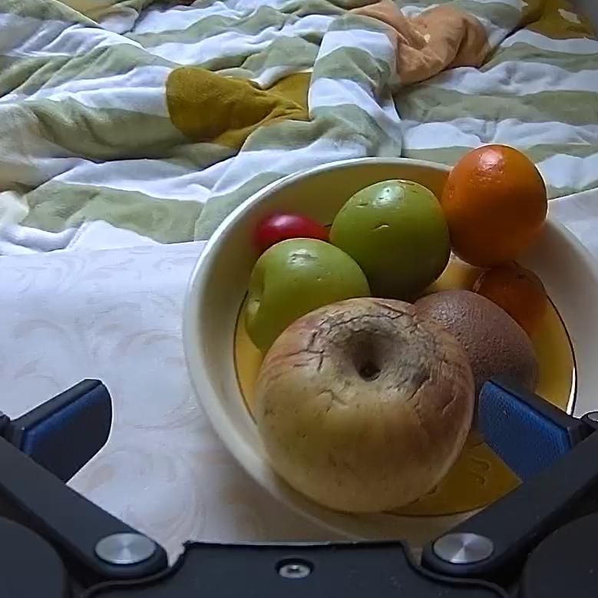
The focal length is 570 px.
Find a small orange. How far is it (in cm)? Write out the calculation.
Location: (493, 200)
Edge pixels: (480, 146), (510, 260)
Size in pixels = sqrt((510 - 480)^2 + (260 - 146)^2) = 118 px
True size: about 5.4 cm
Depth = focal length * true size / size in pixels = 570 * 5.4 / 118 = 26.1 cm
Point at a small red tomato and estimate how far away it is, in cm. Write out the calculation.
Location: (279, 221)
Edge pixels: (254, 234), (319, 223)
Size in pixels = sqrt((319 - 254)^2 + (234 - 223)^2) = 66 px
True size: about 3.0 cm
Depth = focal length * true size / size in pixels = 570 * 3.0 / 66 = 25.9 cm
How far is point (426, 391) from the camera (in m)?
0.159
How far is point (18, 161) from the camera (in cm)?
57.4
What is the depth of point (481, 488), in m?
0.205
